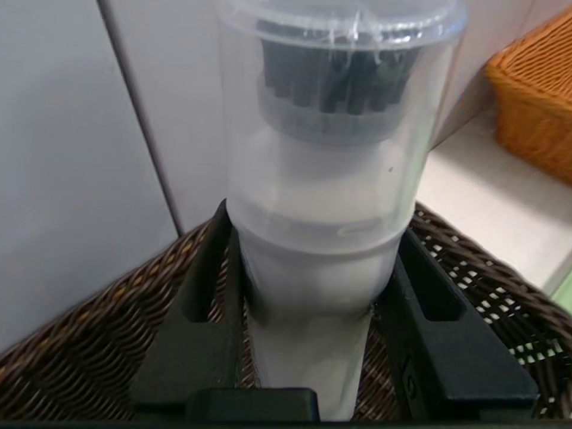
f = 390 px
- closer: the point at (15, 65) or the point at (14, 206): the point at (15, 65)
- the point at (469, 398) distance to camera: 0.073 m
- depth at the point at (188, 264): 0.212 m
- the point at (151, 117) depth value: 0.165 m
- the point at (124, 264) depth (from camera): 0.205 m
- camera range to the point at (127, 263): 0.206 m
